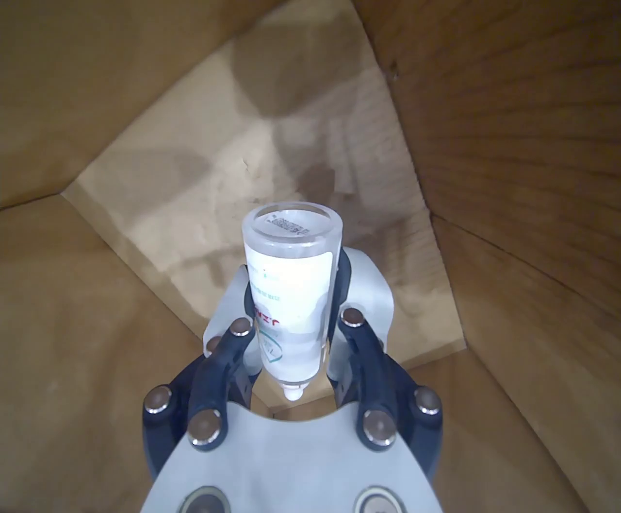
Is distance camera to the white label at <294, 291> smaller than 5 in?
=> yes
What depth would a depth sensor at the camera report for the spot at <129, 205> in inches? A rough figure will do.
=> 6 in
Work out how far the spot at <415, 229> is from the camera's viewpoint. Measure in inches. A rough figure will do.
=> 7 in
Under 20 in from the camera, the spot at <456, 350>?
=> yes
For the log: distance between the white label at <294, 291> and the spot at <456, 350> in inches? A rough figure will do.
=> 9 in
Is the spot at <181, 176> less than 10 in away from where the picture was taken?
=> yes
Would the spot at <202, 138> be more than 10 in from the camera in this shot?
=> no
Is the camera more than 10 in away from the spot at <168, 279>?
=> no
